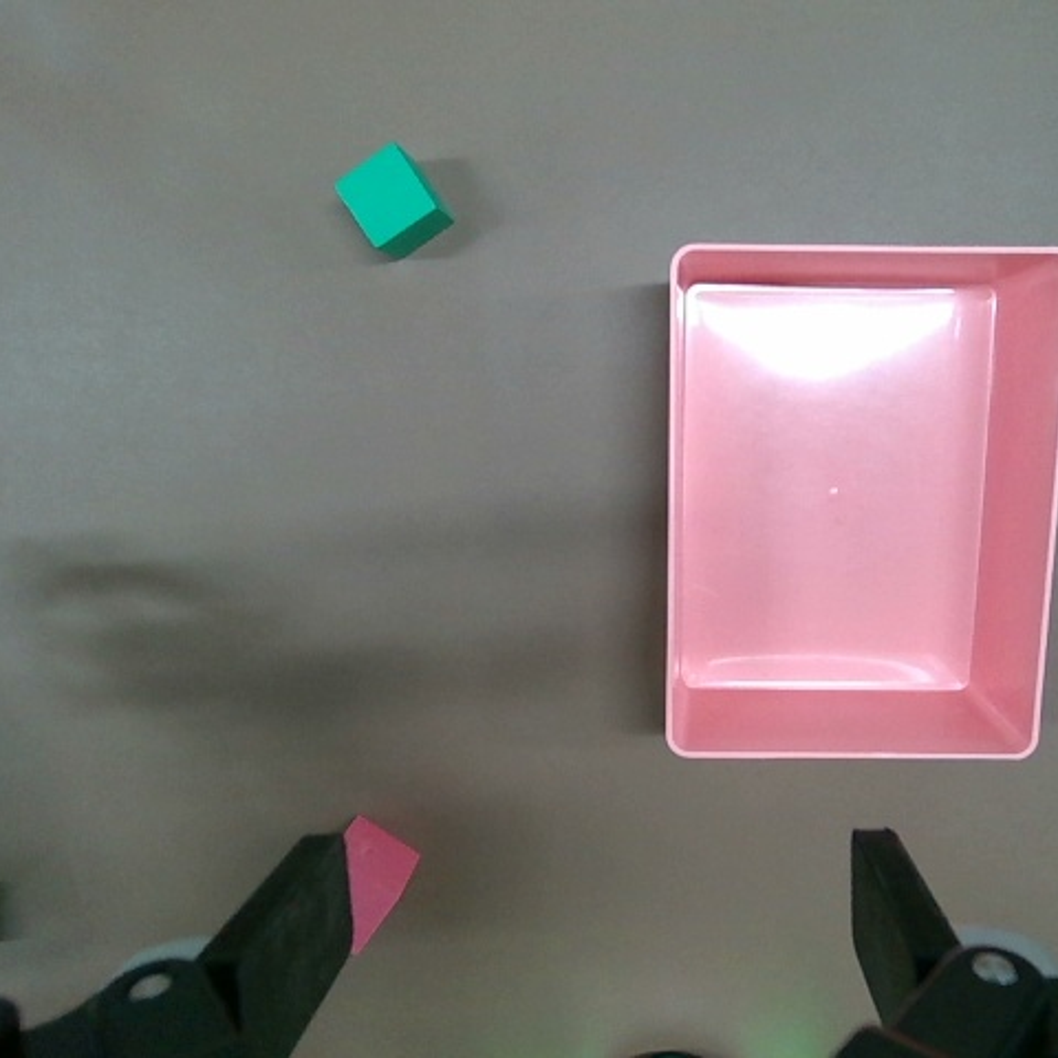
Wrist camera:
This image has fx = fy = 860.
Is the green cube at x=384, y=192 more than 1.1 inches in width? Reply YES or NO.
YES

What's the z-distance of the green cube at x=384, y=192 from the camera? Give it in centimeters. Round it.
54 centimeters

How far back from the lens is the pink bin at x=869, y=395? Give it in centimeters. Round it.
61 centimeters

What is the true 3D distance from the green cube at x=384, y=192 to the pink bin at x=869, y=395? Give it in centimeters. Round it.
35 centimeters

